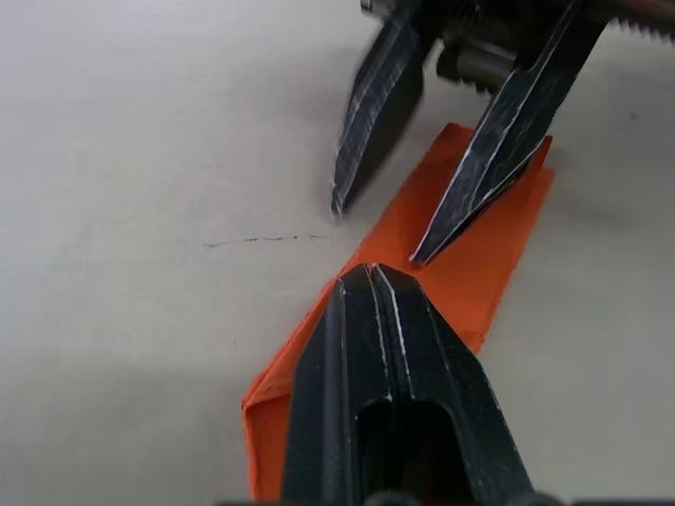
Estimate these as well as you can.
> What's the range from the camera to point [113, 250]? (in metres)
0.123 metres.
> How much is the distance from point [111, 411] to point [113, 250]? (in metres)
0.050 metres.
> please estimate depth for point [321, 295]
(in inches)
4.3 inches.
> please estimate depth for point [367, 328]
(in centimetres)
6.7 centimetres.
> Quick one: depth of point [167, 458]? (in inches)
3.4 inches.
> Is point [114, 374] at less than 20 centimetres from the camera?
Yes.
